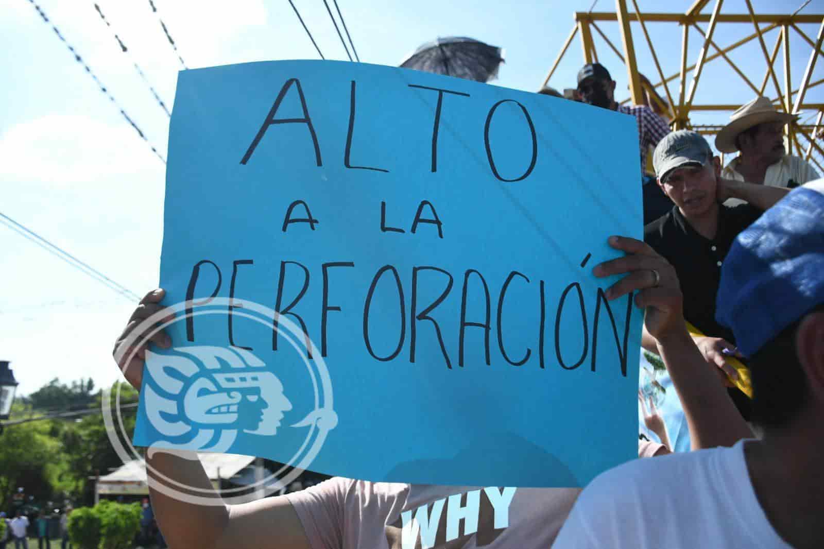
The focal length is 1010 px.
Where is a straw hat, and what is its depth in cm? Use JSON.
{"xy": [748, 121], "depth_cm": 429.6}
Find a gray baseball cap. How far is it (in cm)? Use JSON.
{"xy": [680, 152], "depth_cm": 341.4}
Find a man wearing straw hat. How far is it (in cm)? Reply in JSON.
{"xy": [761, 148], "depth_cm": 422.9}
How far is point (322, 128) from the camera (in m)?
2.602
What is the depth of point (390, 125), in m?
2.607
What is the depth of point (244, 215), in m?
2.576
